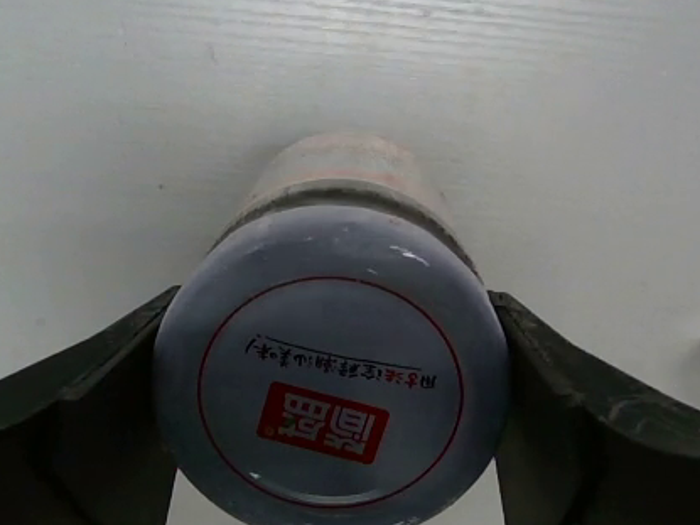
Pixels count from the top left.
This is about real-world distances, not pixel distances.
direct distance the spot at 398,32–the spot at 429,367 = 0.163 meters
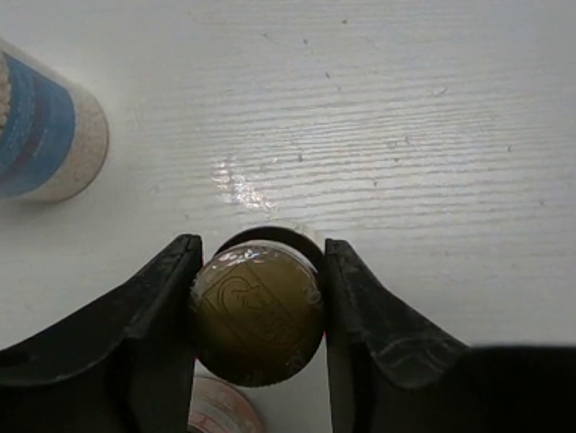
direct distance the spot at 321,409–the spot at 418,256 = 0.080 meters
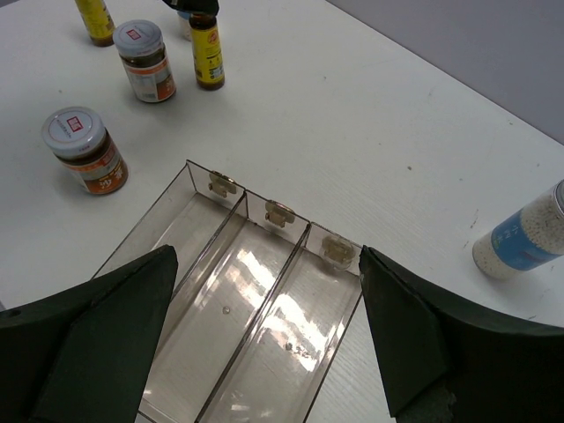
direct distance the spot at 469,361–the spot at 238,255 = 0.357 meters
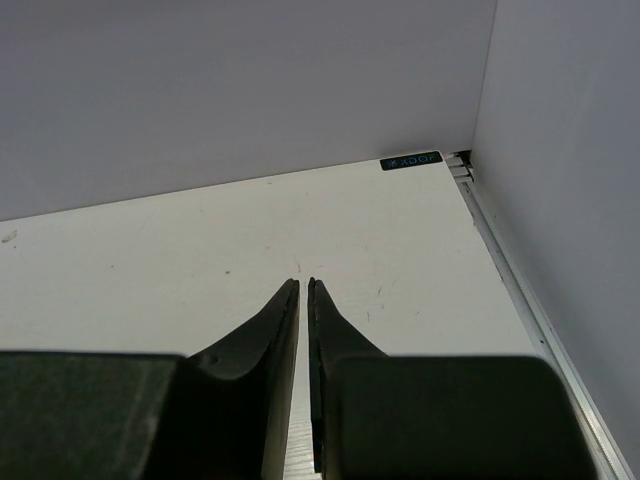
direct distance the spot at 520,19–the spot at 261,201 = 0.466 meters
